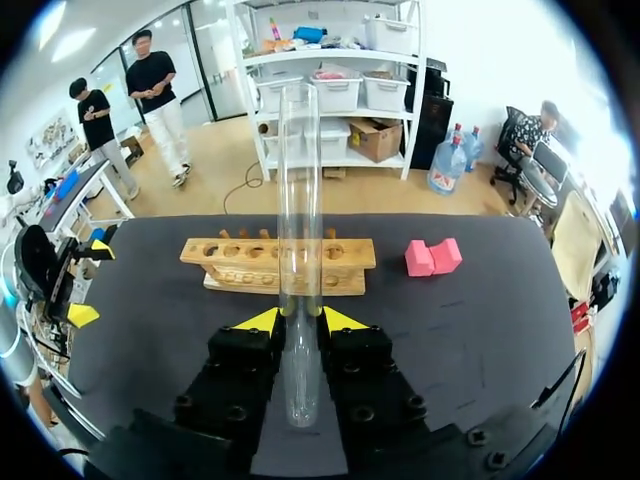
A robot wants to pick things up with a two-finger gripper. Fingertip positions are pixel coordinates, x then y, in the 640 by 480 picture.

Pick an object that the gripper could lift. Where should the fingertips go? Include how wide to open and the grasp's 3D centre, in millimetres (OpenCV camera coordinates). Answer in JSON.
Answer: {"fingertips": [[427, 245], [435, 279]], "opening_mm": 63, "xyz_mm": [195, 46, 290]}

